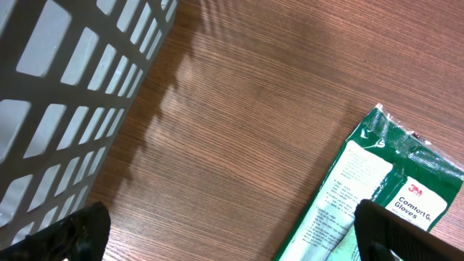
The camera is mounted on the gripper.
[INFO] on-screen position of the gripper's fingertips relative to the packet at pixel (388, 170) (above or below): Below.
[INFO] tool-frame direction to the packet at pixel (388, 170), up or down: Down.
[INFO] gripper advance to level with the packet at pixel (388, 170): 0.13 m.
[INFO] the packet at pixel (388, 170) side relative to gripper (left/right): Right.
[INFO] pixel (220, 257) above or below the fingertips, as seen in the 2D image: Below.
